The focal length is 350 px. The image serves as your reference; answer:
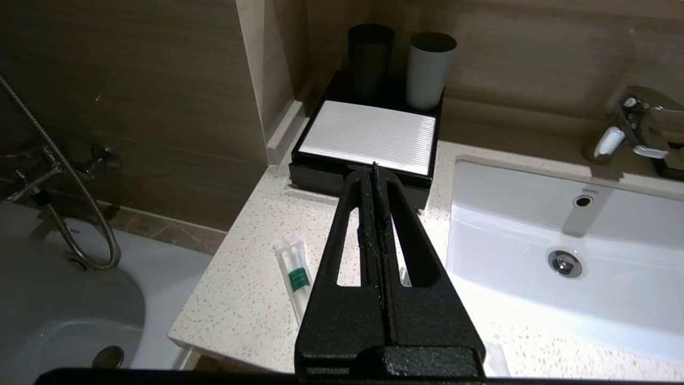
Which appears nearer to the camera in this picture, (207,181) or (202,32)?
(202,32)

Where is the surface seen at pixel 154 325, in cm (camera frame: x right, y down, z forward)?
(-34.4, 23.9, 63.6)

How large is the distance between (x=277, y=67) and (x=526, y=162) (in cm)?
45.6

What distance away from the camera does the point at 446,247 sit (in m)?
0.493

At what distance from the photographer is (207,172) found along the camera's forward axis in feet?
2.176

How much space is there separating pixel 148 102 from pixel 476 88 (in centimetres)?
58.4

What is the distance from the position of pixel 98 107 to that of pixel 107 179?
0.779 feet

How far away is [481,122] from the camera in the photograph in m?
0.677

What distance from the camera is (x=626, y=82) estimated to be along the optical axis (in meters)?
0.576

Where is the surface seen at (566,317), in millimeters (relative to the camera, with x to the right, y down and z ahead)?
(347, 187, 530)

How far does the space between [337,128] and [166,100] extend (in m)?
0.275

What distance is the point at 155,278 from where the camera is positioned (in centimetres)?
69.6

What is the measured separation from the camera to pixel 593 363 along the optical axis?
380 mm

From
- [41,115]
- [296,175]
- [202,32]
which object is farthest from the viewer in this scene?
[41,115]

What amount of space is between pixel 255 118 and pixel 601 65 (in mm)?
574

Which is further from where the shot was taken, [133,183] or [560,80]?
[133,183]

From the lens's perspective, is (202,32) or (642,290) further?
(642,290)

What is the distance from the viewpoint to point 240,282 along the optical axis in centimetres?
45.3

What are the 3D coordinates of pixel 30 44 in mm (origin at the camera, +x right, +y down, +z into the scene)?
(-488, -238, 544)

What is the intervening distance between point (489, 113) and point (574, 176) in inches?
7.43

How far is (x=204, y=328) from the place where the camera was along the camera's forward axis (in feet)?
1.362

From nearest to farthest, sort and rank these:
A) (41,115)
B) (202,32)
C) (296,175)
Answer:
(202,32) < (296,175) < (41,115)

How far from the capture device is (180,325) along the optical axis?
41.7 cm
